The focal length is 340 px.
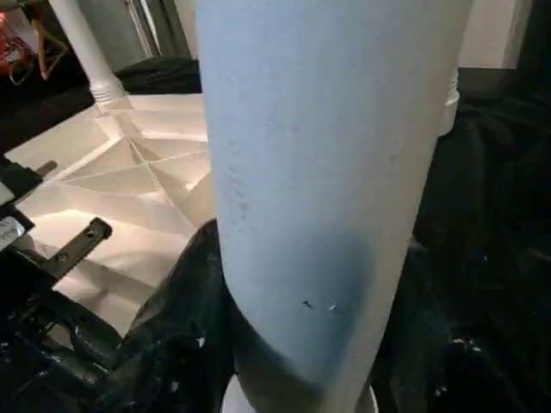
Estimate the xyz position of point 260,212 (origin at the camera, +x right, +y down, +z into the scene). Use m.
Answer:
(-0.003, 0.001, 0.055)

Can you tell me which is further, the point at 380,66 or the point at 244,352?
the point at 244,352

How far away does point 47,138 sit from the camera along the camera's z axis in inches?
19.02

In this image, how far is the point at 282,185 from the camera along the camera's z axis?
52 millimetres

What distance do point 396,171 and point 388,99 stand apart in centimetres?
1.1

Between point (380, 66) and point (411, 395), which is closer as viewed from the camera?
point (380, 66)

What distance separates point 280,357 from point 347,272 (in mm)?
27

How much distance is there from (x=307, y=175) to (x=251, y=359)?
0.05m

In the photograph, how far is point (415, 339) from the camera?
6.8 centimetres

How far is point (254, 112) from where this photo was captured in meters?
0.05

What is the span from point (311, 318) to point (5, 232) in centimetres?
19.5

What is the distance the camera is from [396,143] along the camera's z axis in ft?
0.16

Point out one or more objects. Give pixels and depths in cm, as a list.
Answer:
- leg (328, 171): 4.9 cm

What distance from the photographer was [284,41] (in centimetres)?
4.3

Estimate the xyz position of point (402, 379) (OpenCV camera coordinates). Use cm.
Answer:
(2.7, 3.7, 7.1)

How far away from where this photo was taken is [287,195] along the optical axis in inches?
2.06

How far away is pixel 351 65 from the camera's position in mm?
43
